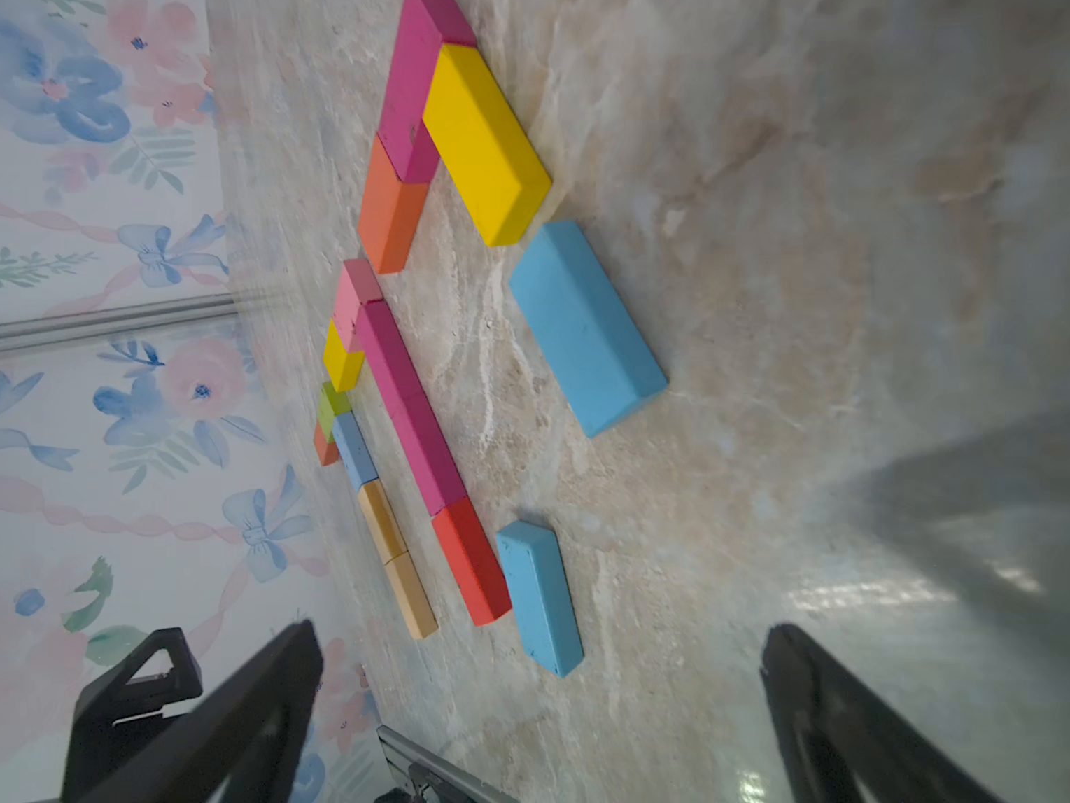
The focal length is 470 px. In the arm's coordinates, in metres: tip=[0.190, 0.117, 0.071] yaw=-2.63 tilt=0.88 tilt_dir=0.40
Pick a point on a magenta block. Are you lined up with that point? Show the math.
Magenta block: pixel (432, 25)
Where the gripper would land if lowered vertically: (727, 519)
Error right in the image ≈ -0.121 m
Error up in the image ≈ 0.128 m
Image right, in the arm's axes = (cos(yaw), sin(yaw)) = (cos(-2.63), sin(-2.63)) = (-0.872, -0.490)
Image up, in the arm's axes = (-sin(yaw), cos(yaw)) = (0.490, -0.872)
Move = error right · image right + error up · image up = -0.121 · (-0.872, -0.490) + 0.128 · (0.490, -0.872) = (0.168, -0.052) m
Target = tip + move = (0.190, 0.117) + (0.168, -0.052) = (0.358, 0.065) m
Distance to move = √(0.168² + (-0.052)²) = 0.176 m
Lined up (within 0.02 m)? 0.176 ≥ 0.02, so no
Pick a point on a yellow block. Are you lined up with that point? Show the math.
Yellow block: pixel (502, 180)
Where the gripper would land if lowered vertically: (727, 519)
Error right in the image ≈ -0.082 m
Error up in the image ≈ 0.083 m
Image right, in the arm's axes = (cos(yaw), sin(yaw)) = (cos(-2.63), sin(-2.63)) = (-0.872, -0.490)
Image up, in the arm's axes = (-sin(yaw), cos(yaw)) = (0.490, -0.872)
Move = error right · image right + error up · image up = -0.082 · (-0.872, -0.490) + 0.083 · (0.490, -0.872) = (0.112, -0.032) m
Target = tip + move = (0.190, 0.117) + (0.112, -0.032) = (0.302, 0.085) m
Distance to move = √(0.112² + (-0.032)²) = 0.116 m
Lined up (within 0.02 m)? 0.116 ≥ 0.02, so no
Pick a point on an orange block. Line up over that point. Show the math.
Orange block: pixel (395, 200)
Where the gripper would land if lowered vertically: (727, 519)
Error right in the image ≈ -0.167 m
Error up in the image ≈ 0.074 m
Image right, in the arm's axes = (cos(yaw), sin(yaw)) = (cos(-2.63), sin(-2.63)) = (-0.872, -0.490)
Image up, in the arm's axes = (-sin(yaw), cos(yaw)) = (0.490, -0.872)
Move = error right · image right + error up · image up = -0.167 · (-0.872, -0.490) + 0.074 · (0.490, -0.872) = (0.182, 0.017) m
Target = tip + move = (0.190, 0.117) + (0.182, 0.017) = (0.372, 0.134) m
Distance to move = √(0.182² + 0.017²) = 0.183 m
Already lined up (within 0.02 m)? 0.183 ≥ 0.02, so no
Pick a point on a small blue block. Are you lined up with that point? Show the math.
Small blue block: pixel (348, 437)
Where the gripper would land if lowered vertically: (727, 519)
Error right in the image ≈ -0.319 m
Error up in the image ≈ -0.101 m (measured in the arm's xy plane; from this camera angle, the point appears above the landing spot)
Image right, in the arm's axes = (cos(yaw), sin(yaw)) = (cos(-2.63), sin(-2.63)) = (-0.872, -0.490)
Image up, in the arm's axes = (-sin(yaw), cos(yaw)) = (0.490, -0.872)
Move = error right · image right + error up · image up = -0.319 · (-0.872, -0.490) + (-0.101) · (0.490, -0.872) = (0.229, 0.244) m
Target = tip + move = (0.190, 0.117) + (0.229, 0.244) = (0.419, 0.361) m
Distance to move = √(0.229² + 0.244²) = 0.335 m
Lined up (within 0.02 m)? 0.335 ≥ 0.02, so no
